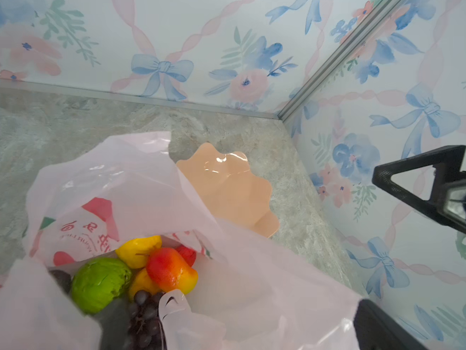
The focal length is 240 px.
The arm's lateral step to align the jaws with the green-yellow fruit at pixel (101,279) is 18 cm to the left.
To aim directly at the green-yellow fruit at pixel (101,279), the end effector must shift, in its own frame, down.
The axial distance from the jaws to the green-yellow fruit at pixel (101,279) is 15 cm.
